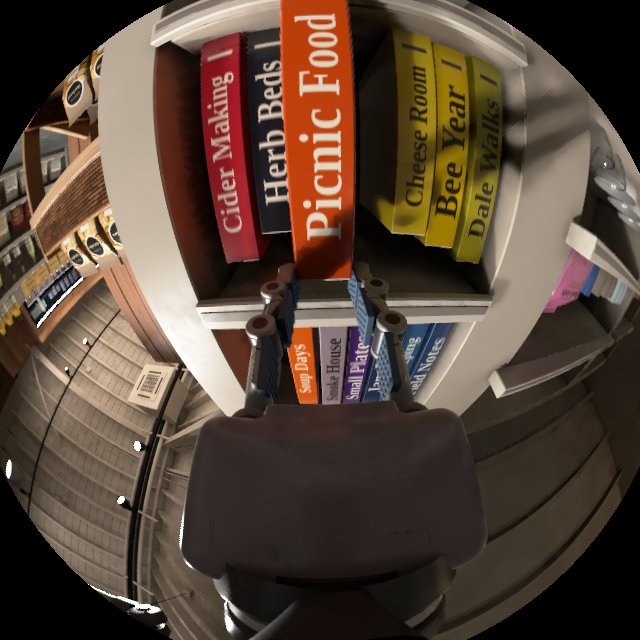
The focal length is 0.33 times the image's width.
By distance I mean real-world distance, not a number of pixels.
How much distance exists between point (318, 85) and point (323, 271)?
112mm

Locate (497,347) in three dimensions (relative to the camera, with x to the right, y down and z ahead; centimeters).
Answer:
(27.5, 4.3, 24.6)

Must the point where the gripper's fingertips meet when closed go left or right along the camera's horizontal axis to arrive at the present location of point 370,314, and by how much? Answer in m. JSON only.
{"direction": "right", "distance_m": 0.021}

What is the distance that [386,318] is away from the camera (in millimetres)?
96

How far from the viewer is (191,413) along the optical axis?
346.8cm

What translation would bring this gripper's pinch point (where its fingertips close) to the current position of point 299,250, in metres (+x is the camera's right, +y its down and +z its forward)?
(-0.015, -0.021, -0.017)

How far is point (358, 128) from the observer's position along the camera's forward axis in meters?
0.32

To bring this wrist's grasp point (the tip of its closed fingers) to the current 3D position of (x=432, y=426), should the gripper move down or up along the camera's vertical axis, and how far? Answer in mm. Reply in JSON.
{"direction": "down", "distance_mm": 48}

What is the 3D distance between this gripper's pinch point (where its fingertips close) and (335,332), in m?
0.12

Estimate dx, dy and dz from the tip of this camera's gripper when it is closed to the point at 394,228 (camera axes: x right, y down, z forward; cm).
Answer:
(6.4, -6.2, 3.2)

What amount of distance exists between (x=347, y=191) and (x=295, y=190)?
28mm

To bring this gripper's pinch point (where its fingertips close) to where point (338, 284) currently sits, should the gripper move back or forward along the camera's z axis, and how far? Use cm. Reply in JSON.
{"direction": "forward", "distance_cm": 7.6}

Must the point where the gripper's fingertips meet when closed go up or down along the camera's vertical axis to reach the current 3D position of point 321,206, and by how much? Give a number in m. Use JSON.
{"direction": "up", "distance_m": 0.041}

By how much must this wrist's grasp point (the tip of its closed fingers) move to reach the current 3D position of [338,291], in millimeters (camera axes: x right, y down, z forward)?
(15, -7, 66)

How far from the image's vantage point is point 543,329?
1.172ft

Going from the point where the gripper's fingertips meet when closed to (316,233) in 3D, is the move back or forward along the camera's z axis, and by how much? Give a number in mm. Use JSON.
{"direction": "back", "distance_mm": 24}

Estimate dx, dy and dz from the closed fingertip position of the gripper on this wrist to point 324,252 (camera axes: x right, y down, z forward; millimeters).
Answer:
(0, -20, -16)

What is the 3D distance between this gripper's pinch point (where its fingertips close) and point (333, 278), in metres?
0.009

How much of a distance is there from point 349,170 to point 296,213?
0.04 metres

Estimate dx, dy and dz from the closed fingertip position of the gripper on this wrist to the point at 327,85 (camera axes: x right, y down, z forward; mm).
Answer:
(1, -94, -81)
